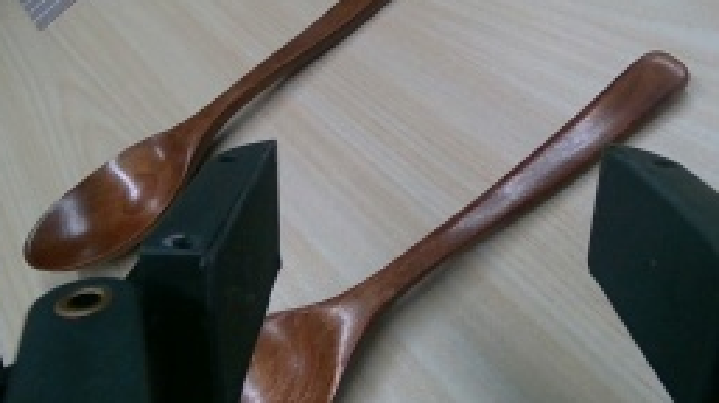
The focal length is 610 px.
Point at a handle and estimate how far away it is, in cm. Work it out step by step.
Location: (656, 76)
Edge pixels: (362, 312), (678, 62)
Size in pixels = sqrt((678 - 362)^2 + (312 - 62)^2) = 403 px
Real size ≈ 10.9 cm
Depth = focal length * real size / size in pixels = 610 * 10.9 / 403 = 16.5 cm
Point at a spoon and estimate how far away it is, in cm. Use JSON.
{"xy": [96, 222], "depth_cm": 20.9}
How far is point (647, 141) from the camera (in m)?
0.165
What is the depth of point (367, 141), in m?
0.202
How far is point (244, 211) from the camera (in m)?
0.084
